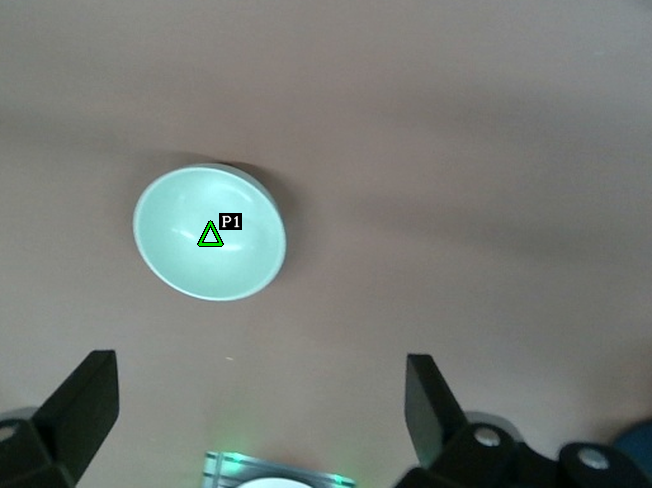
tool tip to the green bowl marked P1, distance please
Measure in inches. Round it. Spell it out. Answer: Thirteen inches.
